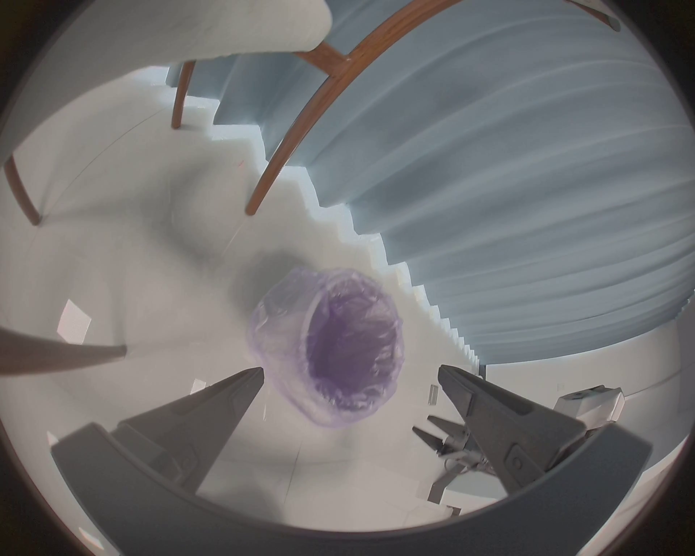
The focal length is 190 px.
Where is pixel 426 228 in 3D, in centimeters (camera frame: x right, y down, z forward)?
(27.9, -17.7, 61.5)

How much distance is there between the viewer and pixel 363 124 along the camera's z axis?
38.9 cm

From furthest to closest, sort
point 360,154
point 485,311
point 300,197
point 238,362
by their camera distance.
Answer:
point 485,311 → point 300,197 → point 360,154 → point 238,362

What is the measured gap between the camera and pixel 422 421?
773 mm

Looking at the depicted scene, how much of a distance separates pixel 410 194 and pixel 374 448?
863 millimetres

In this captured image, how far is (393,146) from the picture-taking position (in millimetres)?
366

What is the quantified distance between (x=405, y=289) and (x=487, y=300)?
434mm

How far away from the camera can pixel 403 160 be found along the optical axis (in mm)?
425

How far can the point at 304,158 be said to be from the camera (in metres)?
0.51

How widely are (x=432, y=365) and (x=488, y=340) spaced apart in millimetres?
623

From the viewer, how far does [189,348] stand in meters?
0.28

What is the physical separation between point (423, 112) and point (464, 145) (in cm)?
14.0

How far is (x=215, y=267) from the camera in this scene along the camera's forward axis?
35.7 cm

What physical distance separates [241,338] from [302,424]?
0.27m

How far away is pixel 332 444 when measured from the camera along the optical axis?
0.43m

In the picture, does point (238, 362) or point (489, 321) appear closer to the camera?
point (238, 362)

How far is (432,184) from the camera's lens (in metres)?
0.44

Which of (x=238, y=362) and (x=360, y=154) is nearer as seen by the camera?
(x=238, y=362)

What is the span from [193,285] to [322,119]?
0.47m

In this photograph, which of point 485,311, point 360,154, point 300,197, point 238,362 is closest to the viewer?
point 238,362

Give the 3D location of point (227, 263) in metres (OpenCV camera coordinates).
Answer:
(-0.270, -0.034, 0.379)

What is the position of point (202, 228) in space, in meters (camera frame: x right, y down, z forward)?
(-0.325, -0.113, 0.347)

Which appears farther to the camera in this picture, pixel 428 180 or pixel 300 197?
pixel 300 197
